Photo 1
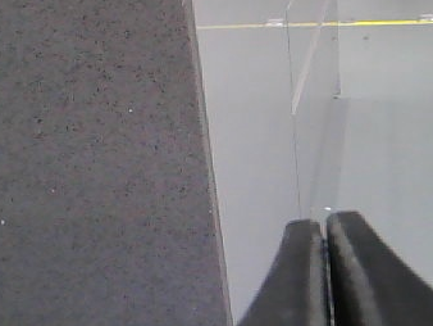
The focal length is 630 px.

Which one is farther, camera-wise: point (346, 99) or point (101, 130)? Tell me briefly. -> My answer is point (346, 99).
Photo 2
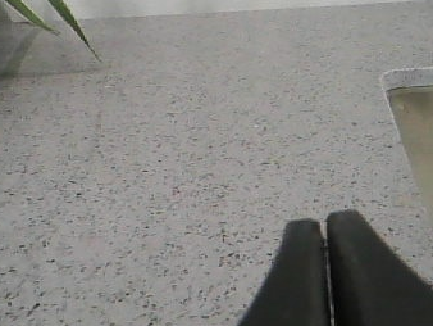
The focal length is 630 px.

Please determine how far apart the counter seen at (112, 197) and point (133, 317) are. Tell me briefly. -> Roughly 0.092 metres in a straight line.
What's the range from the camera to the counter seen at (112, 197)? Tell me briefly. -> Its depth is about 0.332 metres.
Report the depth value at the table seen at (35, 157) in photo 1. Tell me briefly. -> It's 0.684 metres away.
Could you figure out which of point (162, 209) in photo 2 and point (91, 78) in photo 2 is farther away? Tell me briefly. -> I'd go with point (91, 78) in photo 2.
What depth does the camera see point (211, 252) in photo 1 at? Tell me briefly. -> Looks like 0.629 metres.
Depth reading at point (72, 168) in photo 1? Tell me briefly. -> Looks like 0.682 metres.
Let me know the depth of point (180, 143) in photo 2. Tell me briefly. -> Roughly 0.376 metres.
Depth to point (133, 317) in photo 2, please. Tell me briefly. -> About 0.254 metres from the camera.
